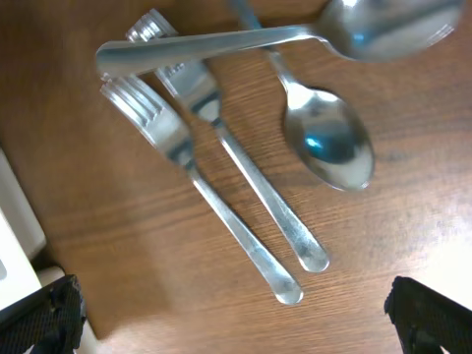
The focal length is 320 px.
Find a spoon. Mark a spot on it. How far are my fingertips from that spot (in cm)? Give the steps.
Where the fingertips would meet: pixel (234, 293), depth ~ 9.5 cm
Spoon: pixel (370, 29), depth ~ 17.3 cm
Forward = object depth - fingertip depth = 17.3 - 9.5 = 7.8 cm
Right of the fingertips ~ 7.4 cm
Down from the fingertips ~ -11.5 cm
Distance = sqrt(forward**2 + right**2 + down**2) = sqrt(7.8**2 + 7.4**2 + (-11.5)**2) = 15.7 cm
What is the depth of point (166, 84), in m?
0.204
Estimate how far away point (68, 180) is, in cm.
23.4
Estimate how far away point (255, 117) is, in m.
0.200
